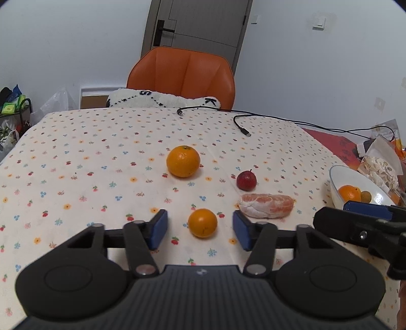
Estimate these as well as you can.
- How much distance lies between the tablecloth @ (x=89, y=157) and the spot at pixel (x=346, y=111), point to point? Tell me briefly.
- Just about 109.1 cm.
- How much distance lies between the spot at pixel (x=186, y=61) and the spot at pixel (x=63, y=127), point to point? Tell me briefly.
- Just about 69.5 cm.
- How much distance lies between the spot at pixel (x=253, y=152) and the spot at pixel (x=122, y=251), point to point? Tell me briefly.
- Just about 26.5 cm.
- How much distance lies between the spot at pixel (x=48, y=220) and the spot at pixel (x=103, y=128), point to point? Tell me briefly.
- Just about 20.4 cm.
